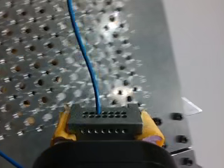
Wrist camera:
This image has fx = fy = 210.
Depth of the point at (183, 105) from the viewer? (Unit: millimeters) It's 279 mm away.
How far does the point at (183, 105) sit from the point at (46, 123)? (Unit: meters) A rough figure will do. I get 0.17 m.
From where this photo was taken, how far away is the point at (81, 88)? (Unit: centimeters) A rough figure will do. It's 25 cm away.
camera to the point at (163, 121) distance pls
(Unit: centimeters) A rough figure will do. It's about 27 cm away.
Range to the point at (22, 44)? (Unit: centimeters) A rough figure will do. It's 23 cm away.
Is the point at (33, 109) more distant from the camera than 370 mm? No.
